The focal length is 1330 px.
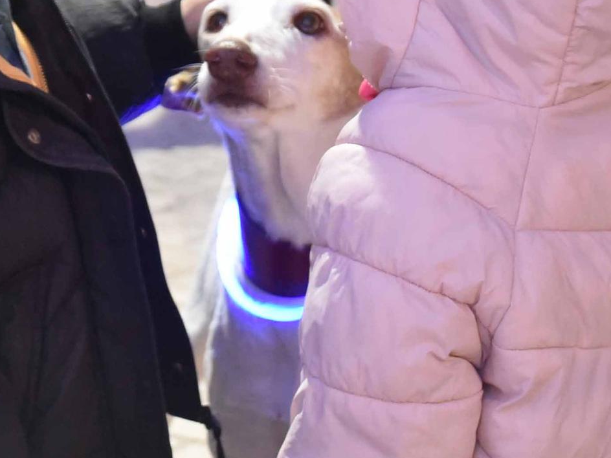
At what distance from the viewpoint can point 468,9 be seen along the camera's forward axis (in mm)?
1439

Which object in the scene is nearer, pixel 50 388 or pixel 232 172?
pixel 50 388

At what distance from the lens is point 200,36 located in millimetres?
2095

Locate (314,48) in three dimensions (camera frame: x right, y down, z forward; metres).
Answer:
(0.01, -0.28, 2.09)

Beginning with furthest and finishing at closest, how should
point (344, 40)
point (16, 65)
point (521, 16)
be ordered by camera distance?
point (344, 40)
point (16, 65)
point (521, 16)

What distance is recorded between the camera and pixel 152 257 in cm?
179

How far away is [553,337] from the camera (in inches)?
58.8

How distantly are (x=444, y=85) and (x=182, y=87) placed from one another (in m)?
0.74

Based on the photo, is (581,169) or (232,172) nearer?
(581,169)

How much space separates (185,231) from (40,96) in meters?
2.99

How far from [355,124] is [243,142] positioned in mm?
596

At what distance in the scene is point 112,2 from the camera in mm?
2122

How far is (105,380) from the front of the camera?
166cm

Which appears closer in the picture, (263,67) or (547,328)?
(547,328)

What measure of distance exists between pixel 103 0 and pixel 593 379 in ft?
3.35

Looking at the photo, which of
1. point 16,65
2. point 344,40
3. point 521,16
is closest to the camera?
point 521,16

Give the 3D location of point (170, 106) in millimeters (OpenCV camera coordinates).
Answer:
(-217, -198, 2128)

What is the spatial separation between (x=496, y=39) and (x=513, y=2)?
0.05 metres

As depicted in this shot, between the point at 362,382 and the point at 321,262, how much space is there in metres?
0.14

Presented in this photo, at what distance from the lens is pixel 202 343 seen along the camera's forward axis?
8.08 feet

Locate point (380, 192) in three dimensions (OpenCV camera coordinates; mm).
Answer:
(81, -40, 1446)

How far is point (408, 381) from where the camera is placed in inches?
56.6

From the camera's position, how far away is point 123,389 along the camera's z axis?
166cm
